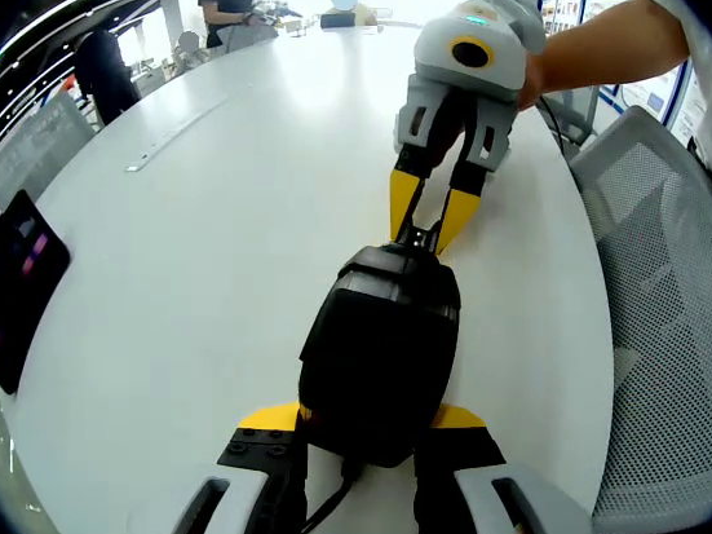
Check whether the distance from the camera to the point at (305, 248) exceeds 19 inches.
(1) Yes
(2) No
2
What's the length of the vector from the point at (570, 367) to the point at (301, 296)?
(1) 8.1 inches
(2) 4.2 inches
1
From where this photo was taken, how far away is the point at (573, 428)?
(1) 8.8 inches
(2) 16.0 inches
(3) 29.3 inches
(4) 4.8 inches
4
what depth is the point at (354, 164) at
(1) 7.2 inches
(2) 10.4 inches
2
